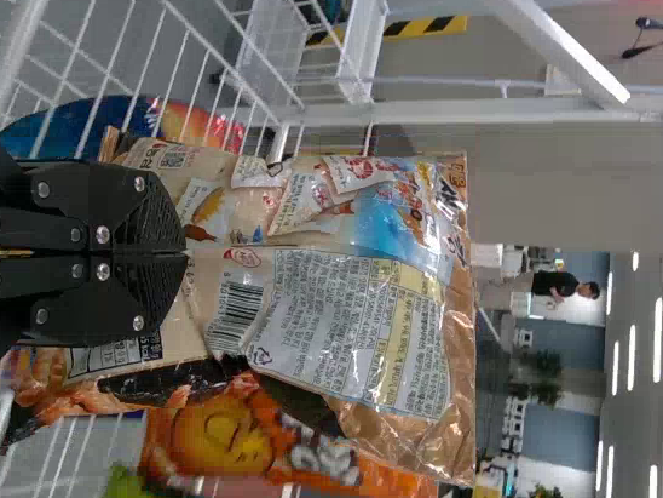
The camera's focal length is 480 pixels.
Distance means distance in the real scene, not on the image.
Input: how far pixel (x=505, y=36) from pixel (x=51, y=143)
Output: around 6.0 feet
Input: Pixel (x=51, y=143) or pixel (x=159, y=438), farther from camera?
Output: pixel (x=51, y=143)
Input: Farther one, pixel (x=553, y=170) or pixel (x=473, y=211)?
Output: pixel (x=473, y=211)
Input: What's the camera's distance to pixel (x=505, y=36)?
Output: around 6.0 feet
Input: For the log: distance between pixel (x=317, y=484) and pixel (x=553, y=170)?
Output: around 5.0 feet
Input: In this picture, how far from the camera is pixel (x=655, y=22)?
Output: around 5.0 feet
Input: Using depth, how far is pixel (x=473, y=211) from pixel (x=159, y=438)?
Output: around 6.1 feet
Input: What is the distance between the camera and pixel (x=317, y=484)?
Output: around 1.1 feet
